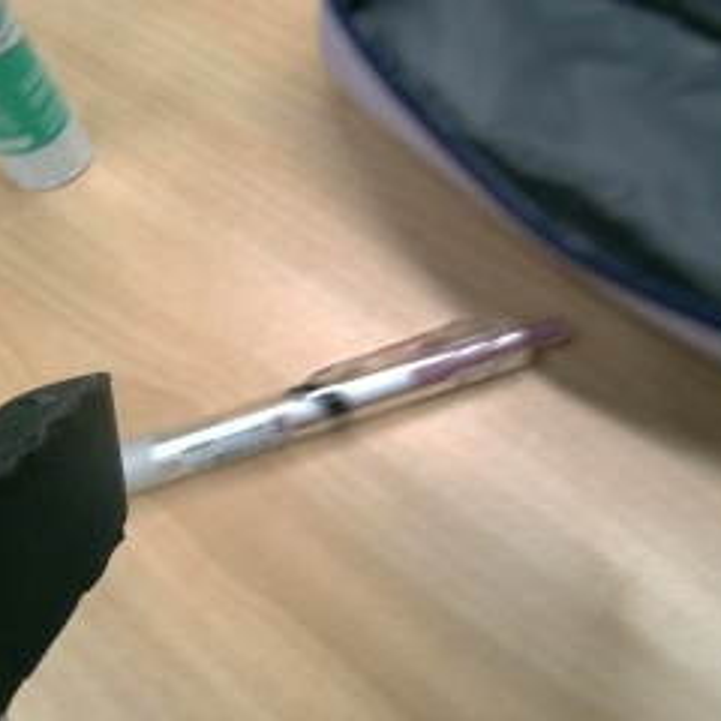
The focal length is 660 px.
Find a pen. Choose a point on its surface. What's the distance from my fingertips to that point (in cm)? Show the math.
Where the fingertips would meet: pixel (441, 398), depth ~ 11.2 cm
Pen: pixel (467, 352), depth ~ 15.0 cm
Ahead = object depth - fingertip depth = 15.0 - 11.2 = 3.8 cm
Right of the fingertips ~ 0.9 cm
Down from the fingertips ~ -0.8 cm
Straight-line distance = sqrt(ahead**2 + right**2 + down**2) = sqrt(3.8**2 + 0.9**2 + (-0.8)**2) = 4.0 cm
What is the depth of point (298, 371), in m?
0.160
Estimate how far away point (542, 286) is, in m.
0.167
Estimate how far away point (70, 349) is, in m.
0.167
